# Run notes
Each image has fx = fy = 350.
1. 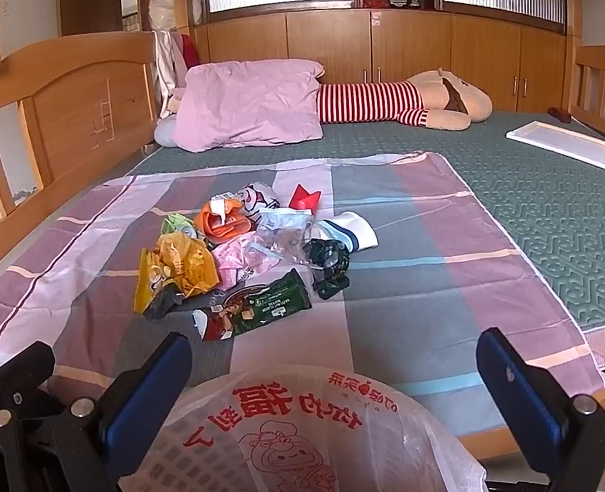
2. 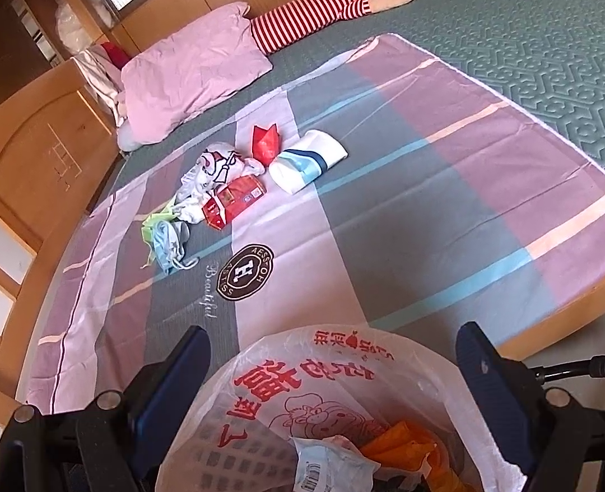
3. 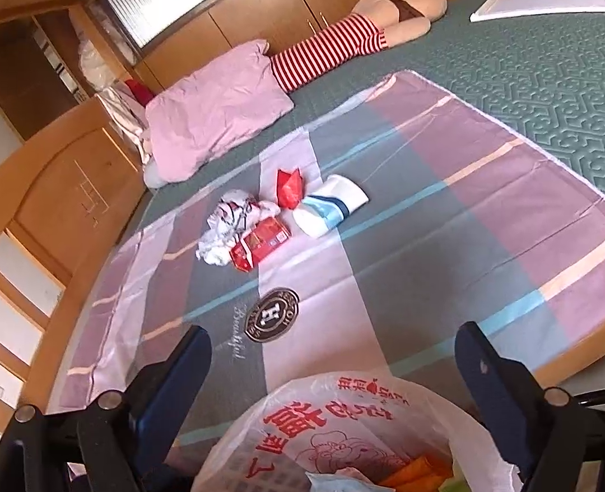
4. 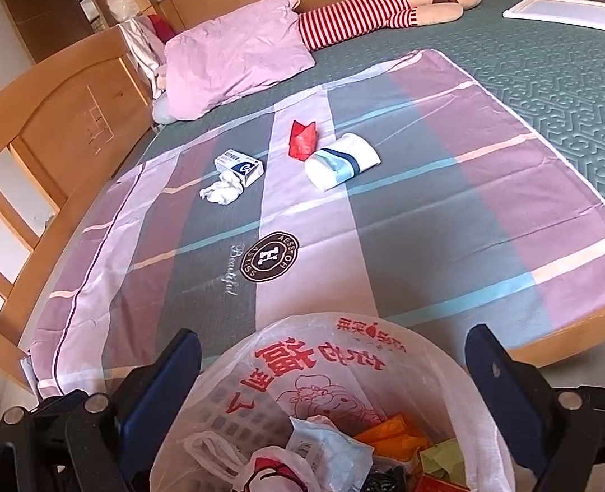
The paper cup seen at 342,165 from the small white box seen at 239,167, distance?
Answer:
about 22.1 cm
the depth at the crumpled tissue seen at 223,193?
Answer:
about 55.6 cm
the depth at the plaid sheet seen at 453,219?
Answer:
about 35.5 cm
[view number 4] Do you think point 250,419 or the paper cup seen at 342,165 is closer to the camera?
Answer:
point 250,419
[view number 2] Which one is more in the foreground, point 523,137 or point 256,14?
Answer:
point 523,137
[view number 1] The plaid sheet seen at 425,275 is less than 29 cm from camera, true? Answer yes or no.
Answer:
no
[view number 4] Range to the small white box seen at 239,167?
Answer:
about 59.8 cm
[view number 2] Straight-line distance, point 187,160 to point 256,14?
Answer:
about 94.9 cm
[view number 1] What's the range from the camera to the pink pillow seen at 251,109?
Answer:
about 104.6 cm
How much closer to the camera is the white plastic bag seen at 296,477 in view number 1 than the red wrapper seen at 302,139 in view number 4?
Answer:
25.7 cm
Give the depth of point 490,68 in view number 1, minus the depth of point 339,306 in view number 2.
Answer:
100.3 cm
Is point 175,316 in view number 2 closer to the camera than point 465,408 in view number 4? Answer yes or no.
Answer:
no
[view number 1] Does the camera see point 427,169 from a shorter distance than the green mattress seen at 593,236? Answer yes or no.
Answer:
no
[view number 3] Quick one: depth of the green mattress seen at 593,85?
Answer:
about 36.2 cm
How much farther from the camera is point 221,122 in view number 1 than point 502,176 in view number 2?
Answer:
72.7 cm
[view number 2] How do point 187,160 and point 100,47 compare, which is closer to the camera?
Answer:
point 187,160
